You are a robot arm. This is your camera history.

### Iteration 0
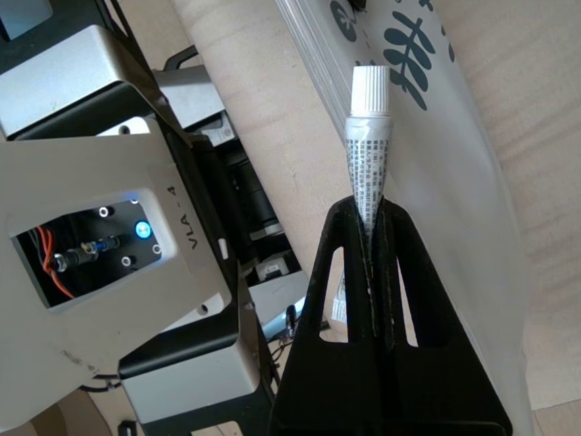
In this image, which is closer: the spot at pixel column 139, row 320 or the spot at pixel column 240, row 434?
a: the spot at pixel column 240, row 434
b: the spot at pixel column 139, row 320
b

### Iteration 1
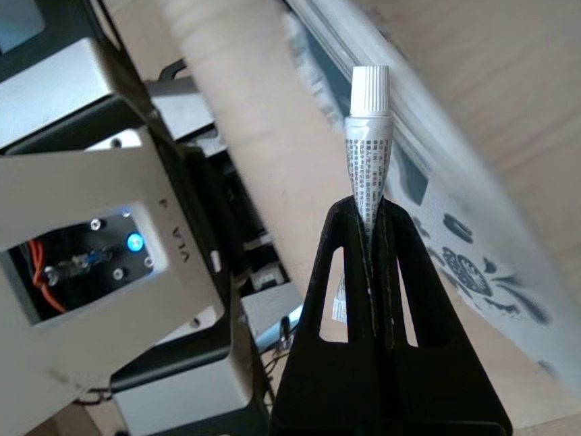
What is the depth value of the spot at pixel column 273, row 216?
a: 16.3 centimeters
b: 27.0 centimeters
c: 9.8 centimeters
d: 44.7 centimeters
b
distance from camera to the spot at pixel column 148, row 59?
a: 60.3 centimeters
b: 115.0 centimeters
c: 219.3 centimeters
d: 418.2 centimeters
b

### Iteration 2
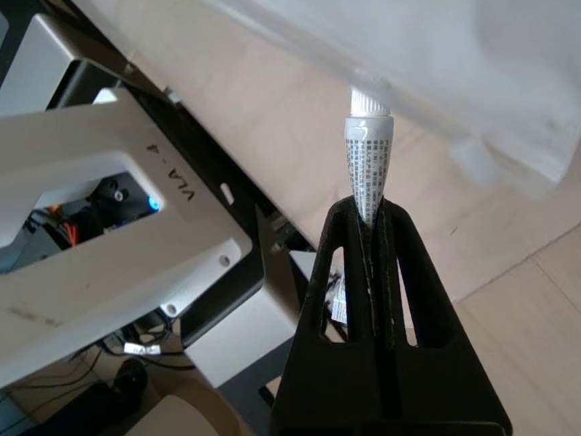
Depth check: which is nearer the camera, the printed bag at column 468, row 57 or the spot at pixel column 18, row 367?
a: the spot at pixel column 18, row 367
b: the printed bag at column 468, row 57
b
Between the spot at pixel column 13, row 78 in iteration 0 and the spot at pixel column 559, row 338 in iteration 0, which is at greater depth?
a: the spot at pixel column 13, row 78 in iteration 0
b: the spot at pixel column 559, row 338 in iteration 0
a

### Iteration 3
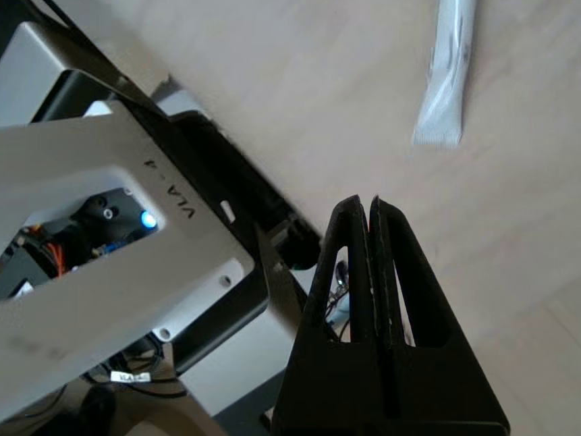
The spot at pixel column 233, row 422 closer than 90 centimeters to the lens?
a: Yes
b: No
a
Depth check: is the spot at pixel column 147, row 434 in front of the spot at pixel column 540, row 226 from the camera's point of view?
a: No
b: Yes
a

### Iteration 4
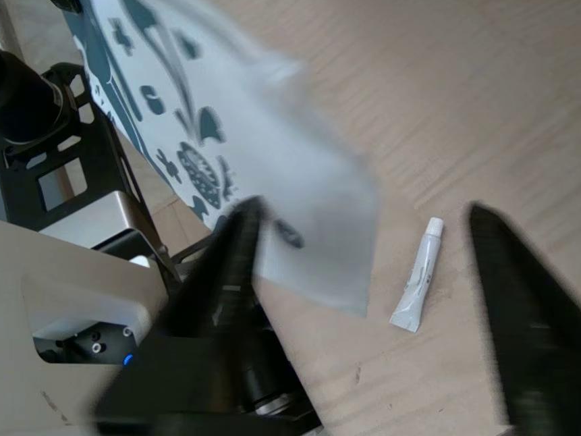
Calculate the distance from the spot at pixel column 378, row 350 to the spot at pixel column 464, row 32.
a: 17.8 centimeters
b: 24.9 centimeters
b
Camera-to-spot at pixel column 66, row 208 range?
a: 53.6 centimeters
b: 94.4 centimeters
a
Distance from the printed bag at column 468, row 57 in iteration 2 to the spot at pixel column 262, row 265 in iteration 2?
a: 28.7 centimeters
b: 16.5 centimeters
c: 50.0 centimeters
a
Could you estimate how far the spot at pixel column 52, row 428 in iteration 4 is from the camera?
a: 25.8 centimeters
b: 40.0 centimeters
a
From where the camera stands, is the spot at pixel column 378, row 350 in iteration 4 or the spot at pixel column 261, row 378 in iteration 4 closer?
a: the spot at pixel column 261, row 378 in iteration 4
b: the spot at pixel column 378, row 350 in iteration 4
b
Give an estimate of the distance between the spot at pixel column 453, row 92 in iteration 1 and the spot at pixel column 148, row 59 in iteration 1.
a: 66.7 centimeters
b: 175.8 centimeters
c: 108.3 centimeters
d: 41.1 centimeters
c
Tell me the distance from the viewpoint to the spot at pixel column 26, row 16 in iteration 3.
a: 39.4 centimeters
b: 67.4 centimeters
a
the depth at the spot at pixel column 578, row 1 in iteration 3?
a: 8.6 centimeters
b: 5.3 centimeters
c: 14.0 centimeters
c
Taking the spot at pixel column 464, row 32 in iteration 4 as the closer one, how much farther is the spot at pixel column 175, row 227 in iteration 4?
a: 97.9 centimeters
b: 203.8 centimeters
a
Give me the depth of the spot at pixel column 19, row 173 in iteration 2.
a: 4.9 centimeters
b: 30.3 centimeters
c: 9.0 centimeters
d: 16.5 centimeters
b
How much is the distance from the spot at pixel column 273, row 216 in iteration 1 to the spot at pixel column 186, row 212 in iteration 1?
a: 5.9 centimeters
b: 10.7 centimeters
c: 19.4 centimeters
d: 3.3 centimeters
c
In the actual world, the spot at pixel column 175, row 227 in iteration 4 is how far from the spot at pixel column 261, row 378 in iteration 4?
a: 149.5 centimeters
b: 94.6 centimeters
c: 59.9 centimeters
c
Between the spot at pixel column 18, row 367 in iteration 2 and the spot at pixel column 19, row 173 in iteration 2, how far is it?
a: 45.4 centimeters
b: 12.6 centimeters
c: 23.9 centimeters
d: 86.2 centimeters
b
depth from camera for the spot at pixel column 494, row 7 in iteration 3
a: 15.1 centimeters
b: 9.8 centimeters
a
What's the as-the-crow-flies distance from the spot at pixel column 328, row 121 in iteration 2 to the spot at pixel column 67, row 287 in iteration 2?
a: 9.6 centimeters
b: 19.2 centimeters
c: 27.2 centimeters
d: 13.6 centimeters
b
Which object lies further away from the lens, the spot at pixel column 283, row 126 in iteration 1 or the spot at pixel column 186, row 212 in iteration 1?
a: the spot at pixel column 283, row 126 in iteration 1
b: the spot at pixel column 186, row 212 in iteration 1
b
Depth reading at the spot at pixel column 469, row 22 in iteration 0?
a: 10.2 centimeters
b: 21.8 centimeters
b
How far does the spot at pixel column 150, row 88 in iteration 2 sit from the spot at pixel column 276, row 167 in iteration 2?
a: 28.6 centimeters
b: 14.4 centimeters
a
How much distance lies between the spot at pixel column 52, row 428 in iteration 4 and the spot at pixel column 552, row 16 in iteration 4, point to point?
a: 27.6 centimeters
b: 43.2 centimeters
b
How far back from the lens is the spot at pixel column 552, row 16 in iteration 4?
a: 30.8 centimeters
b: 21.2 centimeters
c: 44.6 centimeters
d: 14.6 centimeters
a
